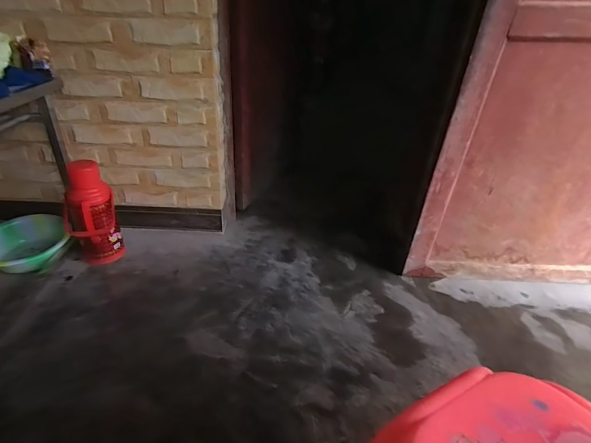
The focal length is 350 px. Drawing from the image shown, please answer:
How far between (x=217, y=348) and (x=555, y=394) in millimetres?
871

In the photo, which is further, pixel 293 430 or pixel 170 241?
pixel 170 241

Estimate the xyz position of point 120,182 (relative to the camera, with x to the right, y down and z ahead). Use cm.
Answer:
(-76.0, -17.1, 143.8)

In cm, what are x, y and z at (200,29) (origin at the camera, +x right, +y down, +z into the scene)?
(-31.9, -63.5, 112.5)

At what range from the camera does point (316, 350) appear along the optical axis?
1194mm

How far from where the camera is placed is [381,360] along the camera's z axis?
46.29 inches

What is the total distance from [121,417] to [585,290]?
1.952 meters

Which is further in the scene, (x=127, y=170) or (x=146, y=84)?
(x=127, y=170)

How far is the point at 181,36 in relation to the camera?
1.130m

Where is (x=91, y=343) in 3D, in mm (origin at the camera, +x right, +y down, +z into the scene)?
(-748, 447, 1200)

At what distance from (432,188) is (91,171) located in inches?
48.76

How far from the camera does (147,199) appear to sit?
151.4 centimetres

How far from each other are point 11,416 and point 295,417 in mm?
841

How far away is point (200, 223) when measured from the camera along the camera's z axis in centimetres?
162.0

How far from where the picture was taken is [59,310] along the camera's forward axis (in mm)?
1146

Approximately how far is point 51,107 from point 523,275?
1.993 m

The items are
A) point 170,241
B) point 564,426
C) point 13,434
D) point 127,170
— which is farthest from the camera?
point 170,241

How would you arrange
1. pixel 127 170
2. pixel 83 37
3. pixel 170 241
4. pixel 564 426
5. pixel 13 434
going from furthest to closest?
pixel 170 241 > pixel 127 170 > pixel 83 37 > pixel 13 434 > pixel 564 426

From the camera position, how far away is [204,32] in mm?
1139

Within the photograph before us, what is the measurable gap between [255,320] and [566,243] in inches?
52.24

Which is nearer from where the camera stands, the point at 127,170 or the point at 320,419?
the point at 320,419

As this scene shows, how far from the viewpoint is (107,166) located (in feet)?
4.501

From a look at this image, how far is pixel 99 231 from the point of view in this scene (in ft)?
4.207
